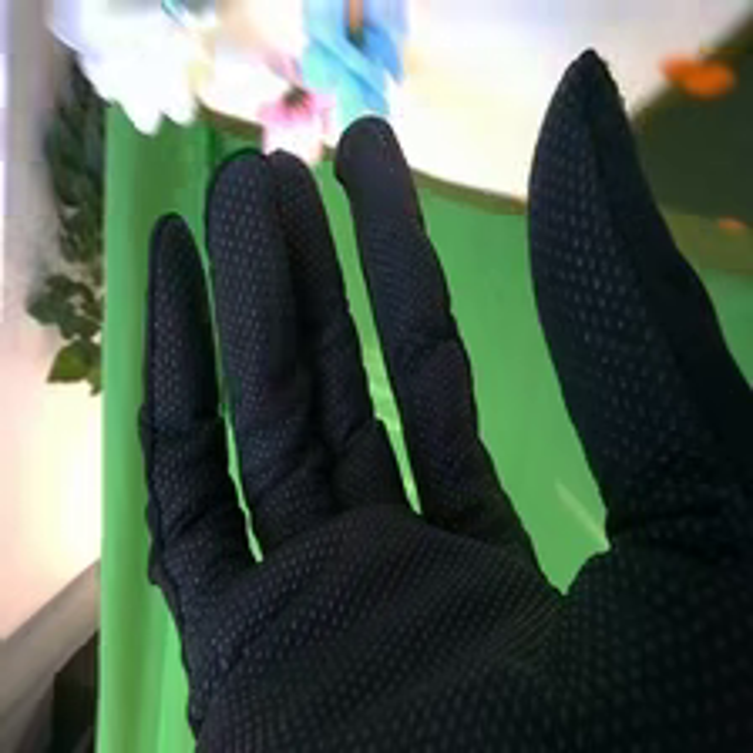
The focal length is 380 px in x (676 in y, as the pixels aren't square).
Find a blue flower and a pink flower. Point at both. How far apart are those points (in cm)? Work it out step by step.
Blue flower: at (358, 75), depth ≈ 16.7 cm
Pink flower: at (297, 122), depth ≈ 23.4 cm
Offset across the image ≈ 4.3 cm
Depth offset = 23.4 - 16.7 = 6.7 cm
Total distance = √(offset across the image² + depth offset²) = √(4.3² + 6.7²) = 8.0 cm
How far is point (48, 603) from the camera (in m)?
2.911
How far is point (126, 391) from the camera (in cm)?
81.3
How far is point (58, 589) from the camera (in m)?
2.990
